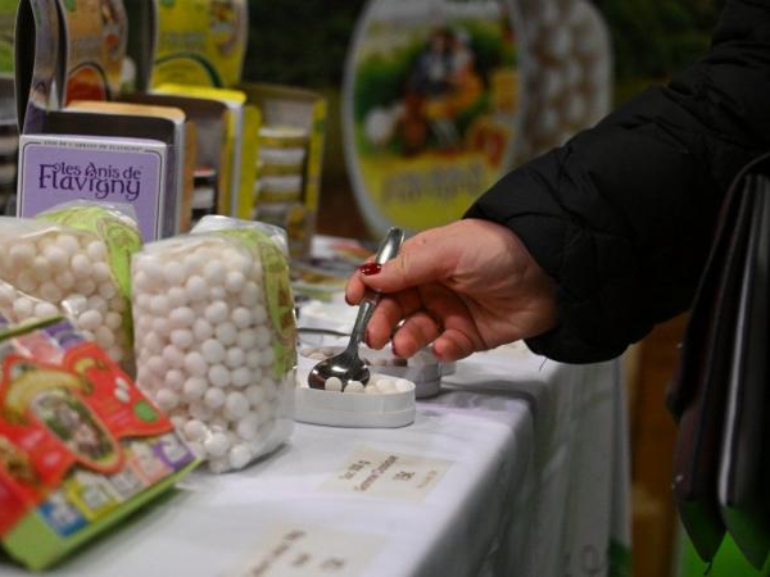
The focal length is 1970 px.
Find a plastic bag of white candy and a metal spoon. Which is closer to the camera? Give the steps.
Plastic bag of white candy: at (220, 337), depth ≈ 102.5 cm
Metal spoon: at (366, 309), depth ≈ 125.7 cm
Comparison: 102.5 < 125.7
Closer to the camera: plastic bag of white candy
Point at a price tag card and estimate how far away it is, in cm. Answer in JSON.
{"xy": [388, 475], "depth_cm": 105.2}
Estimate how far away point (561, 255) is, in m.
1.24
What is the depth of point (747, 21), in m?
1.26
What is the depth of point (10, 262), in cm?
107.2
